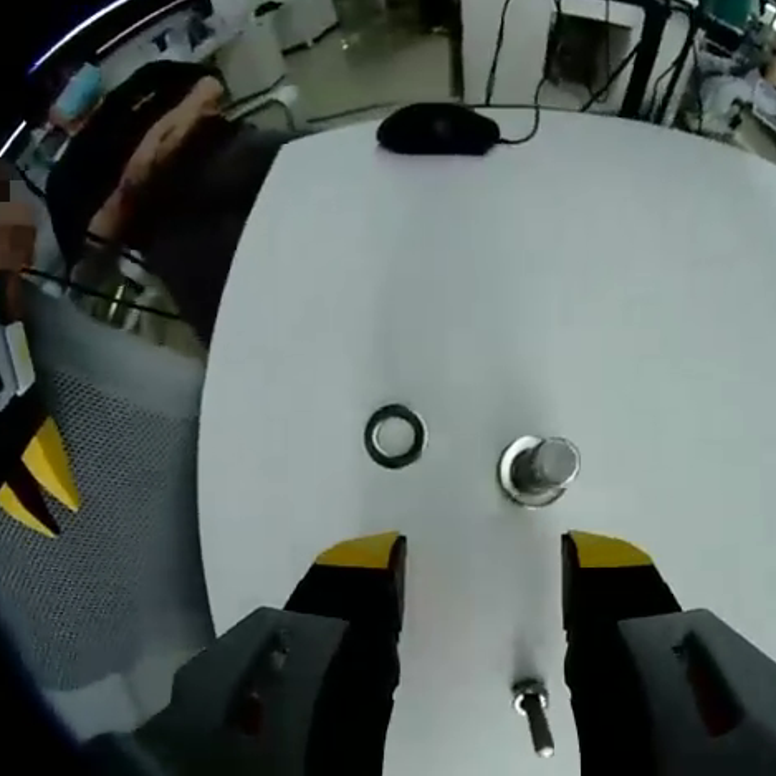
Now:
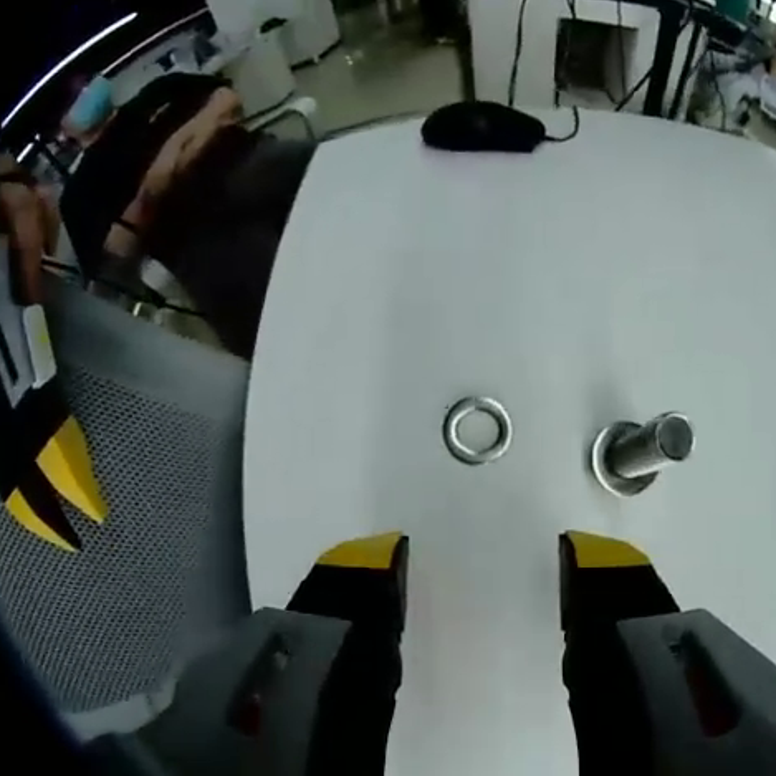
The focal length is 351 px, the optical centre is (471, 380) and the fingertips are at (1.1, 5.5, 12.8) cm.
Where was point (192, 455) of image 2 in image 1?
[154, 450]
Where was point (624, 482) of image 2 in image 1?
[528, 494]
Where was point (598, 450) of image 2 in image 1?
[506, 462]
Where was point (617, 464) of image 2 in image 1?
[521, 476]
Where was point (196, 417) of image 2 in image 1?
[156, 415]
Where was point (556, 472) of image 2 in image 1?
[470, 478]
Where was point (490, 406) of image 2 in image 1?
[408, 413]
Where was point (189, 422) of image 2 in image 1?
[150, 420]
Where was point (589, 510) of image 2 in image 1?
[501, 517]
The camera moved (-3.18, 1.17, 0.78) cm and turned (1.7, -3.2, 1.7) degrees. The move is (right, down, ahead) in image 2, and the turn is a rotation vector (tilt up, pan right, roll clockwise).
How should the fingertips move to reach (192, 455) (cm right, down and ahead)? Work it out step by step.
In image 1: (154, 450)
Lens distortion: too large to triangulate
Estimated depth: about 17.2 cm
Right of the camera: about -18.3 cm
Down from the camera: about 5.0 cm
Offset = (right, down, depth) - fingertips = (-18.3, 5.0, 17.2) - (1.1, 5.5, 12.8) = (-19.4, -0.5, 4.4) cm
Between the fingers? no
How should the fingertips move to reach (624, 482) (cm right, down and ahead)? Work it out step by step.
In image 1: (528, 494)
Lens distortion: too large to triangulate
Estimated depth: about 15.5 cm
Right of the camera: about 7.5 cm
Down from the camera: about 5.0 cm
Offset = (right, down, depth) - fingertips = (7.5, 5.0, 15.5) - (1.1, 5.5, 12.8) = (6.4, -0.5, 2.7) cm
Between the fingers? no
